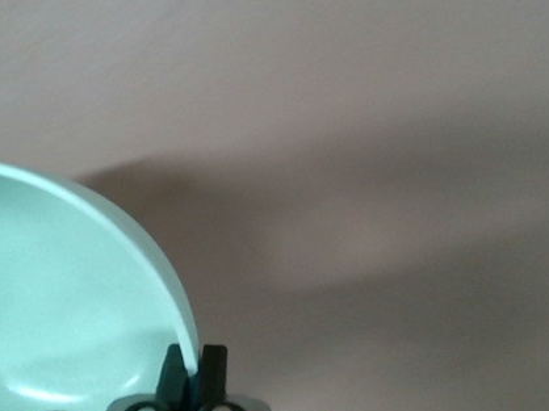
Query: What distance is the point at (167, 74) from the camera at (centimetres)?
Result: 22
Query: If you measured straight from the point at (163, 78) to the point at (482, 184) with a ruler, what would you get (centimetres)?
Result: 15
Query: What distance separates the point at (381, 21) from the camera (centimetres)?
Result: 22
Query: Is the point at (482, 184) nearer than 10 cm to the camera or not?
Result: No
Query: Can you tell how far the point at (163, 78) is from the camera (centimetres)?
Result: 22
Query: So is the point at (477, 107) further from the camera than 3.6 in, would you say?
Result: Yes
